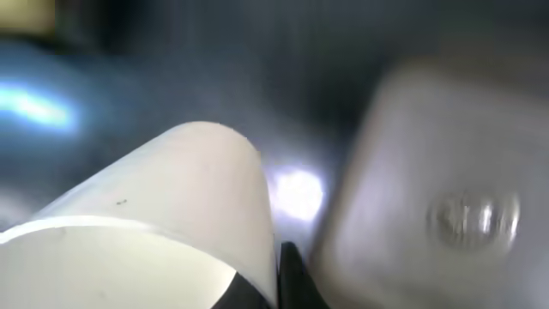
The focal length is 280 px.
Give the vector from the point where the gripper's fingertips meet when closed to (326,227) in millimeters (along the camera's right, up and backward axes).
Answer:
(50, -32, -169)

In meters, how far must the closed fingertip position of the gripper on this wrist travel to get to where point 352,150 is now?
0.168

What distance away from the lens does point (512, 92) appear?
0.215 meters

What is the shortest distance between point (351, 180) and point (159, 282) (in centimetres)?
19.0

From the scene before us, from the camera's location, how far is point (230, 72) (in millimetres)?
258

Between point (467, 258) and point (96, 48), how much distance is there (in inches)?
15.97

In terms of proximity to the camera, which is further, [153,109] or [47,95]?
[47,95]

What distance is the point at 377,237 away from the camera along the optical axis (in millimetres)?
258

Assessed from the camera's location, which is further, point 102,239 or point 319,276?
point 319,276

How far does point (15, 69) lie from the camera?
0.313 m

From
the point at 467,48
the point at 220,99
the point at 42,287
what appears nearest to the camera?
the point at 42,287

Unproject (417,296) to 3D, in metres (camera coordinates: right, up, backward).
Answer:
(0.134, -0.129, -0.259)

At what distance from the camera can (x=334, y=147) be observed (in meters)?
0.247

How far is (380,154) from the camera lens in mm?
244

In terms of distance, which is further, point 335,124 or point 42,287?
point 335,124

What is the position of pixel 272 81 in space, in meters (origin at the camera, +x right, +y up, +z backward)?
(-0.001, 0.067, -0.251)

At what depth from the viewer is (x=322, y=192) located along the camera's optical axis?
26.1 centimetres

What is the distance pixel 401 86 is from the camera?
228 millimetres

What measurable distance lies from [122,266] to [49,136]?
0.311m

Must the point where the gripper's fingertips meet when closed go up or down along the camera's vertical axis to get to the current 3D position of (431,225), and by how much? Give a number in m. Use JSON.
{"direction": "down", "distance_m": 0.025}

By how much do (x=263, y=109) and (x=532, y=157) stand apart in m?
0.221

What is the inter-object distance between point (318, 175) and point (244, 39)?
13.9cm

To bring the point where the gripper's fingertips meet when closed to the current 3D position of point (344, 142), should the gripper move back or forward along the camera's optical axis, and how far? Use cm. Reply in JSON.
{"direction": "forward", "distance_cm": 14.7}

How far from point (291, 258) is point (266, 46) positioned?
206mm

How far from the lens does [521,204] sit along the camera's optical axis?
229 mm

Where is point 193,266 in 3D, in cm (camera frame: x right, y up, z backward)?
(-3.1, -4.2, -10.9)

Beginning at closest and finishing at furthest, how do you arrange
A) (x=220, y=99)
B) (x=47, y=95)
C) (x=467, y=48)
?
(x=467, y=48), (x=220, y=99), (x=47, y=95)
